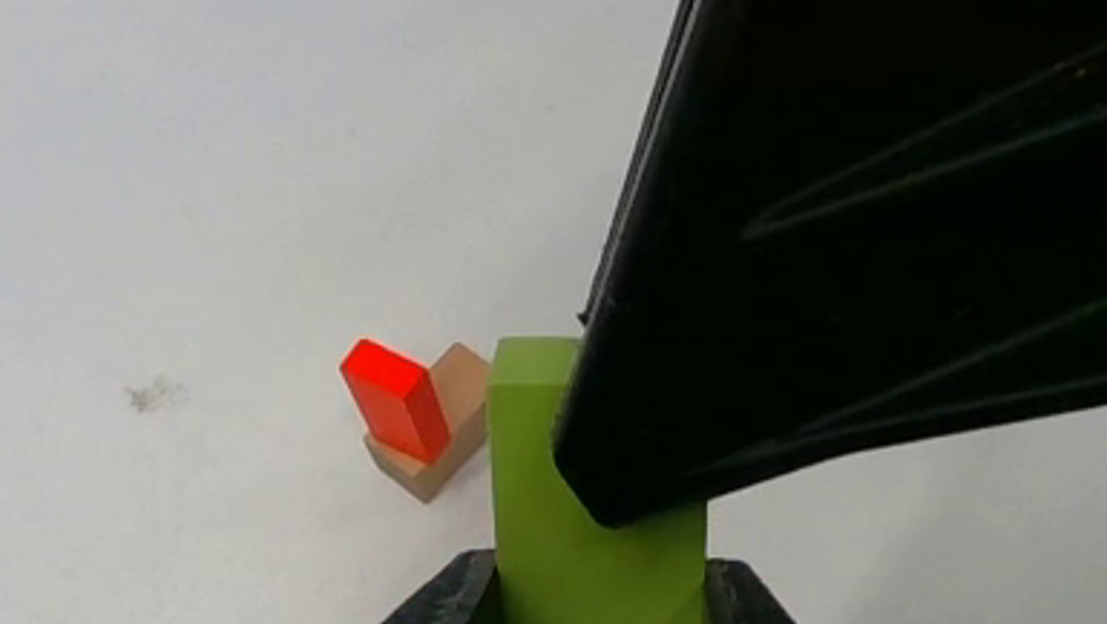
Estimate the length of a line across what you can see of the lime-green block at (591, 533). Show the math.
Real size ~ 2.4 cm
Edges: (495, 533), (705, 533)
Size in the image = 705 - 495 = 210 px
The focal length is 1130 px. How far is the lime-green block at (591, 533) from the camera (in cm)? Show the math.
Depth = focal length * real size / size in the image = 1130 * 2.4 / 210 = 12.9 cm
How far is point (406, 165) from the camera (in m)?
0.467
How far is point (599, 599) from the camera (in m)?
0.133
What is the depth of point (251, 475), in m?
0.405
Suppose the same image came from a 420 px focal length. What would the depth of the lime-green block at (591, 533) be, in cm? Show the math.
Depth = focal length * real size / size in the image = 420 * 2.4 / 210 = 4.8 cm
